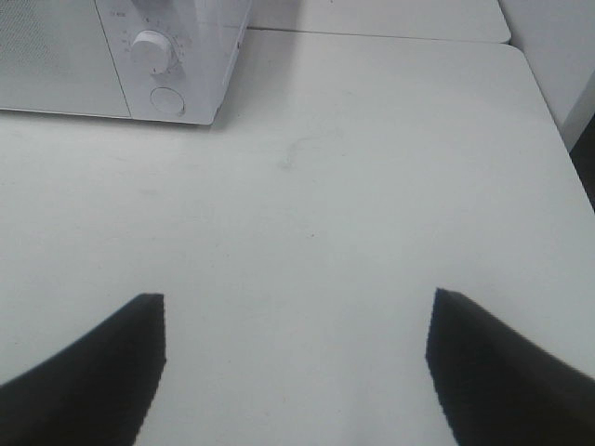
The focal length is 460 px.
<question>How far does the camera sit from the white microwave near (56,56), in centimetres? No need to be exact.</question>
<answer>47 cm</answer>
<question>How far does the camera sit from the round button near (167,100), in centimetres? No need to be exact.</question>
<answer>50 cm</answer>
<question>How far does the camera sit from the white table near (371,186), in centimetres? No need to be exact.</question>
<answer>49 cm</answer>
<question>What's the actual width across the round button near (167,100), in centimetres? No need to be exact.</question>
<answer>4 cm</answer>
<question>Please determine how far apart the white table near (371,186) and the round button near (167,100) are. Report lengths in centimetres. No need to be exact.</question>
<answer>24 cm</answer>
